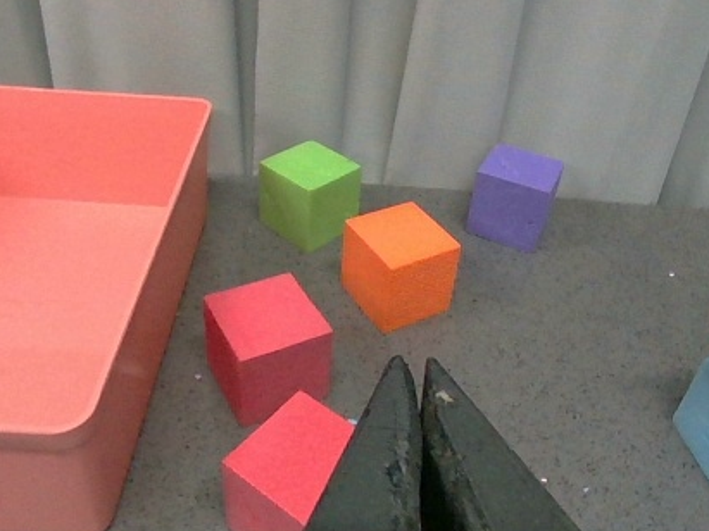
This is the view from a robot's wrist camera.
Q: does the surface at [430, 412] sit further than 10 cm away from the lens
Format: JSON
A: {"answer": false}
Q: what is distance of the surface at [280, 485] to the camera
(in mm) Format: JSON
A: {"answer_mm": 317}
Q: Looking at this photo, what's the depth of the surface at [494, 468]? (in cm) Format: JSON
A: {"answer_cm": 7.6}
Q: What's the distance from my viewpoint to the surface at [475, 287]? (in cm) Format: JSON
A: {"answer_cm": 54.7}
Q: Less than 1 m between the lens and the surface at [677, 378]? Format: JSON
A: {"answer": true}
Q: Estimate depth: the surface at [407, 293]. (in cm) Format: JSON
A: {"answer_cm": 47.9}
